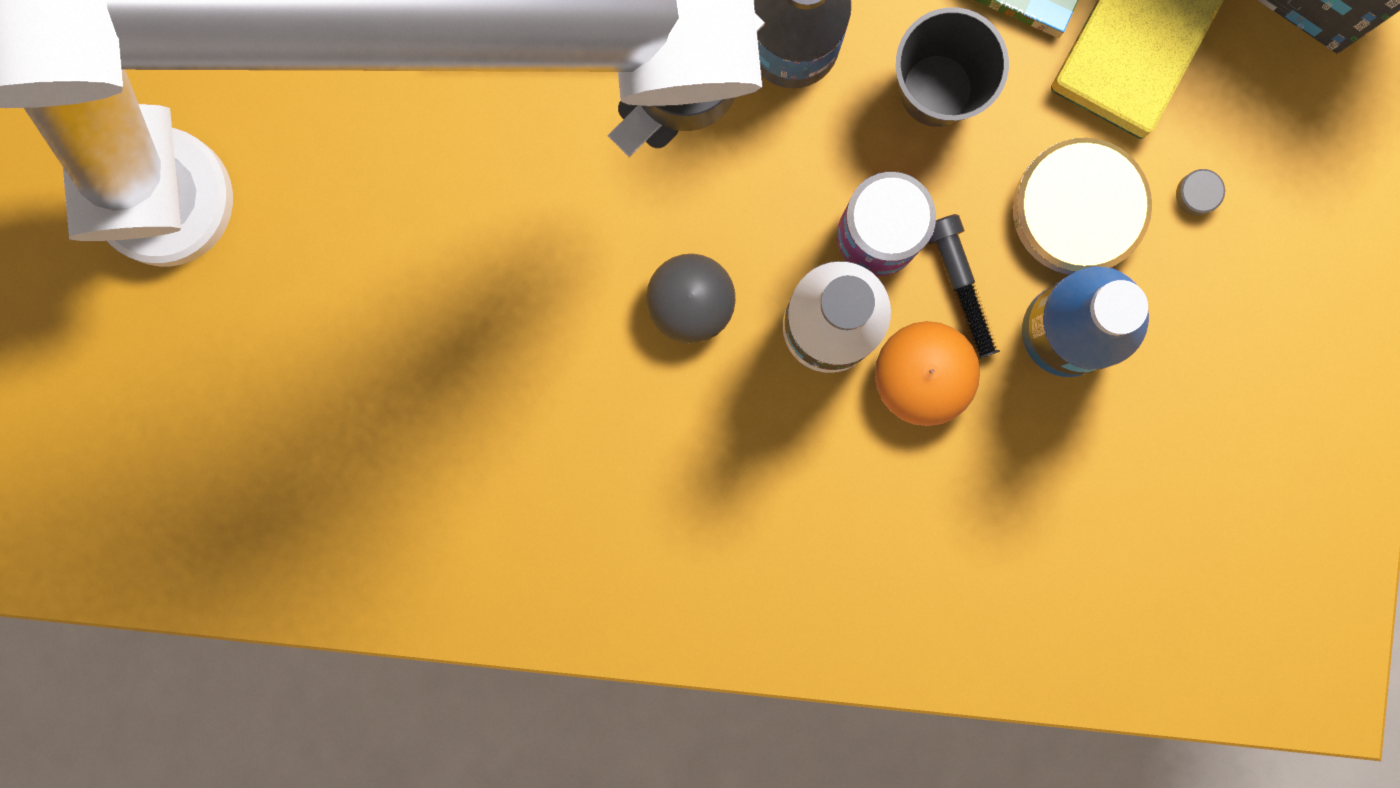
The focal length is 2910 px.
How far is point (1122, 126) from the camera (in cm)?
185.3
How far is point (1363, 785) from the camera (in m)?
2.613
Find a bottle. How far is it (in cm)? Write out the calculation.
Location: (1086, 322)
Opposite edges: (1064, 279), (1107, 366)
Span in pixels = sqrt((1107 - 1064)^2 + (366 - 279)^2) = 97 px
Real span: about 5.8 cm
Depth = focal length * real span / span in pixels = 2910 * 5.8 / 97 = 174.0 cm
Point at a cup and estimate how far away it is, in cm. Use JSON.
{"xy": [950, 66], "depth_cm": 186.1}
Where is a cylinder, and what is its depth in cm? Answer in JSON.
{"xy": [1200, 192], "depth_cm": 183.9}
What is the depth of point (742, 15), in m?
1.337
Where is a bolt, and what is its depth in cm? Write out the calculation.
Location: (962, 280)
Opposite edges: (940, 218), (986, 356)
Span in pixels = sqrt((986 - 940)^2 + (356 - 218)^2) = 145 px
Real span: about 9.2 cm
Depth = focal length * real span / span in pixels = 2910 * 9.2 / 145 = 184.6 cm
